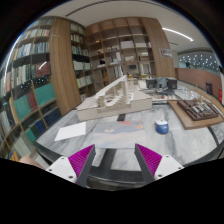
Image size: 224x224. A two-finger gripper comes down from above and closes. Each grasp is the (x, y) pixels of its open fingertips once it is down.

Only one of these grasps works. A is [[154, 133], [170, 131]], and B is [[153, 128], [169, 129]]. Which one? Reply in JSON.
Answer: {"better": "B", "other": "slips"}

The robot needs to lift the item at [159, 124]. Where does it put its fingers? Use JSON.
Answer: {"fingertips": [[153, 129], [168, 127]]}

